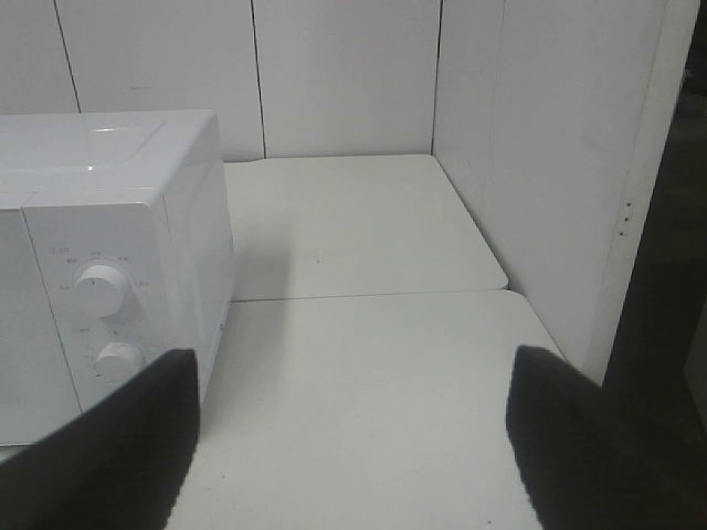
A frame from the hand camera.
<question>Which way — left or right — should the gripper slide to avoid the knob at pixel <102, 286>? Answer in JSON.</question>
<answer>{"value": "right"}</answer>
<question>Please state how far the microwave at pixel <118, 267> has to travel left/right, up/down and forward/back, in directions relative to the camera, to get to the knob at pixel <102, 286>. I need it in mm. A rough figure will do. Use signs: + is right and down and forward. Answer in JSON.</question>
<answer>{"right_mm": -7, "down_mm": 14, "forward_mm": -12}</answer>
